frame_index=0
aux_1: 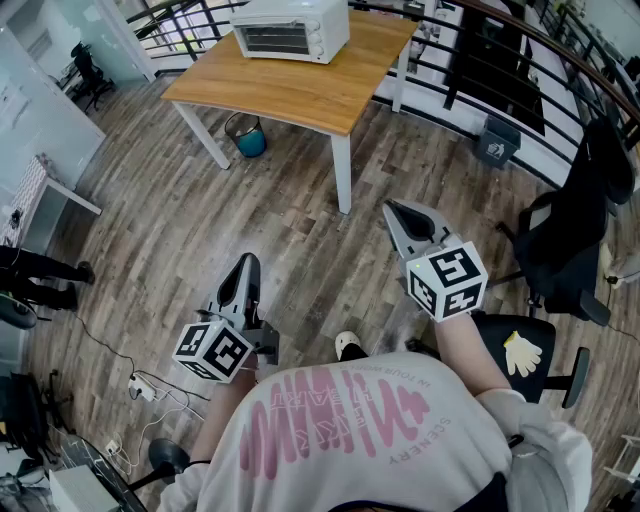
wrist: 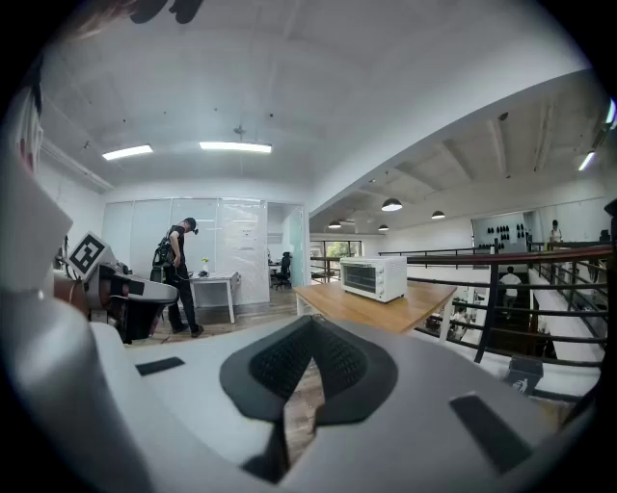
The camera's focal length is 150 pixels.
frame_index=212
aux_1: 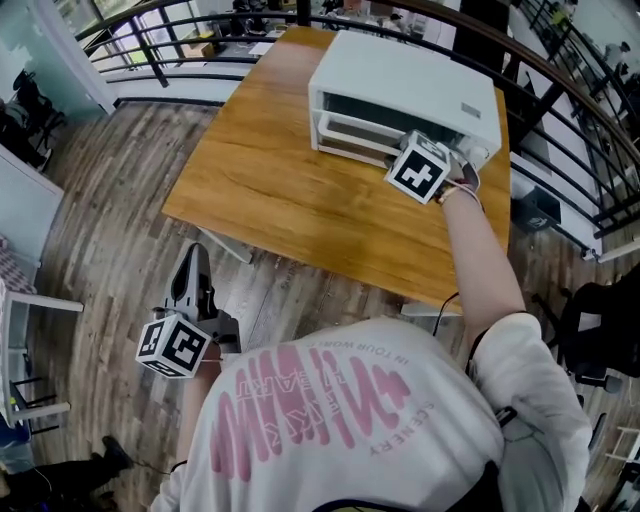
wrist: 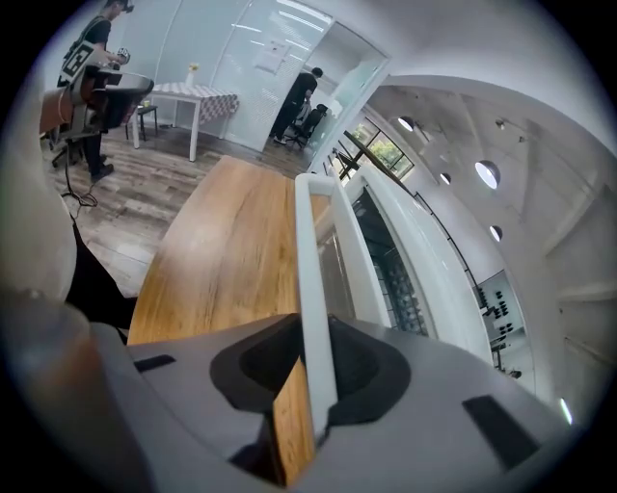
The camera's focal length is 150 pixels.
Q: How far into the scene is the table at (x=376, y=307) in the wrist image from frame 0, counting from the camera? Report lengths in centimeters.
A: 76 cm
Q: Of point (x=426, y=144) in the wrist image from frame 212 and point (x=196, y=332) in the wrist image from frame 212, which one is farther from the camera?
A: Point (x=426, y=144) in the wrist image from frame 212
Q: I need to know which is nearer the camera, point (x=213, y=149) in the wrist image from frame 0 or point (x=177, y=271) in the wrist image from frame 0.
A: Point (x=177, y=271) in the wrist image from frame 0
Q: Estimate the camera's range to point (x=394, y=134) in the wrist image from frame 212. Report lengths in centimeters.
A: 402 cm
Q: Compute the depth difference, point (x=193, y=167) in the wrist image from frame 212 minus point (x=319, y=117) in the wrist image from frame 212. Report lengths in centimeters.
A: -125 cm
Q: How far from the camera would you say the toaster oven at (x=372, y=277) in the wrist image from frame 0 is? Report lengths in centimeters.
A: 85 cm
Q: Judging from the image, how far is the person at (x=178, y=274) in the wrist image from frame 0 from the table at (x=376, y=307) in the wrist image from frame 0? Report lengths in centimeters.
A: 229 cm
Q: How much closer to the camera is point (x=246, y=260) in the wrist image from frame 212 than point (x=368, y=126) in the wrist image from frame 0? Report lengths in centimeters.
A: 139 cm
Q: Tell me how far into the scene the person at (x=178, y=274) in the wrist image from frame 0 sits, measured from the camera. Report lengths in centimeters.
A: 152 cm
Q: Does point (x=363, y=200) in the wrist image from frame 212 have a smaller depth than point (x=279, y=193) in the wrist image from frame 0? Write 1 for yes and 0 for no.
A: 1
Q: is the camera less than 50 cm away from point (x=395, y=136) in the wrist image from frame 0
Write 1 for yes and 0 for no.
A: 0
